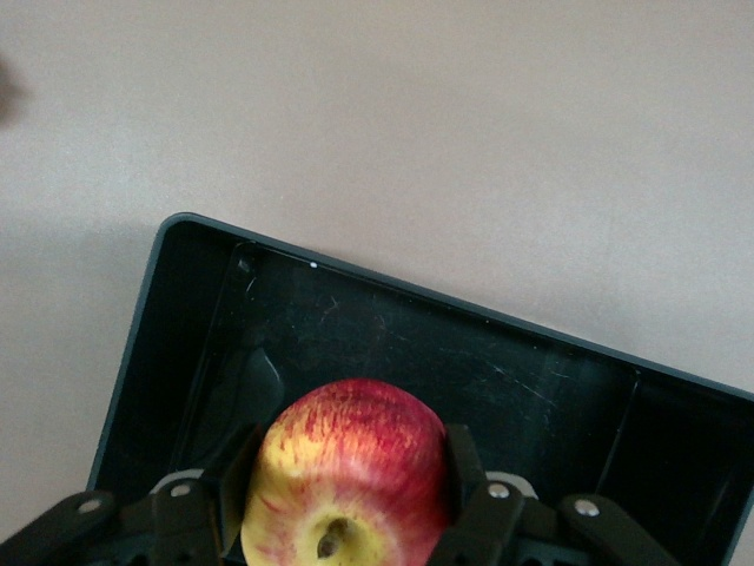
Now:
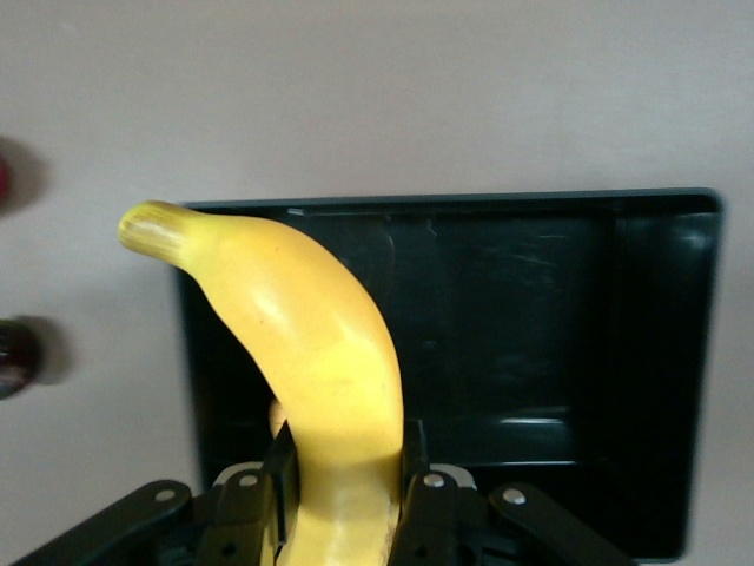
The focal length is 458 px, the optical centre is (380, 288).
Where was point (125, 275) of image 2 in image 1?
[66, 254]
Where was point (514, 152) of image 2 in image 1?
[553, 275]
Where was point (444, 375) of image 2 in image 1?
hidden
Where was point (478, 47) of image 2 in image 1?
[552, 157]
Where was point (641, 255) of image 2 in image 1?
[649, 428]
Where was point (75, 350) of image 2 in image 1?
out of view
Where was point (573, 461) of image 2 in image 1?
out of view
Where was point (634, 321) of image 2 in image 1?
[621, 495]
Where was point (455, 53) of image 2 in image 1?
[527, 154]
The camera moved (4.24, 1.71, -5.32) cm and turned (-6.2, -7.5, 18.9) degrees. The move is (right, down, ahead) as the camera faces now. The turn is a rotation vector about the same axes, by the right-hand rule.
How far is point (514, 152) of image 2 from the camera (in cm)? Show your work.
Match in image 1: (553, 275)
Lens distortion: small
With the camera's turn undone = (553, 275) rotated by (6.2, 7.5, -18.9) degrees = (605, 153)
Disparity in x = 605 - 514 = 91 px
Pixels from centre = 605 - 380 = 225 px
Depth = (focal length * move right - pixels from centre * move ahead) / disparity = (458 * 4.24 - 225 * (-5.32)) / 91 = (1941.92 - (-1197)) / 91 = 3138.92 / 91 = 34.5 cm
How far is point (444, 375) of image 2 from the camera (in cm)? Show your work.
Match in image 1: hidden, so can't triangulate
Estimated depth: about 38.2 cm
